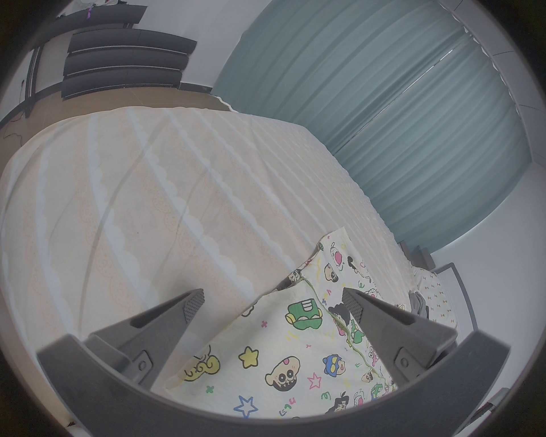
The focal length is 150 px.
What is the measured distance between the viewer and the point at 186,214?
151 mm

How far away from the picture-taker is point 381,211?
129.9cm

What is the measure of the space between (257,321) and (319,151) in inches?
35.07

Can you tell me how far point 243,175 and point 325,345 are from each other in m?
0.295

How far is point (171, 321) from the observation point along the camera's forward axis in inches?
2.21

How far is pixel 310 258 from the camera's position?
0.241m

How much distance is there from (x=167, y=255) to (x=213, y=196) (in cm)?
9.8

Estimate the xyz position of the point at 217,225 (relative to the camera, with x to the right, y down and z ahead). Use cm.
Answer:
(-6.5, 0.8, 17.0)

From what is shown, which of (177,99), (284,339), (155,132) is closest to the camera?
(284,339)

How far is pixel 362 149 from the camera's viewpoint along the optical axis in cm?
112.9

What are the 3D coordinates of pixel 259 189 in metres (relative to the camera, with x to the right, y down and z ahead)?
(-0.023, -0.052, 0.259)

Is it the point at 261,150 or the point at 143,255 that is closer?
the point at 143,255

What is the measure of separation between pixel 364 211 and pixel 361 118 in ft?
3.058

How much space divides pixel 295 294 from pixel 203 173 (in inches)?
8.29

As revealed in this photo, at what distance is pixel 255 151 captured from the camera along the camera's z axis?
1.076ft

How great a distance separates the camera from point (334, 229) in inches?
14.00

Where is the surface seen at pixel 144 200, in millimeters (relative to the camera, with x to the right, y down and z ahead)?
(-136, -19, 126)

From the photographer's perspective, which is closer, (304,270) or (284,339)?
(284,339)

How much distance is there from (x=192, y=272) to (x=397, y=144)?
1610mm

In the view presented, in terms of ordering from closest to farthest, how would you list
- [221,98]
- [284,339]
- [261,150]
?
[284,339], [261,150], [221,98]

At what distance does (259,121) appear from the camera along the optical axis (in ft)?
1.596

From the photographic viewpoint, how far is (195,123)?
0.253m

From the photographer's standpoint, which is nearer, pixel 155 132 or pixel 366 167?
pixel 155 132
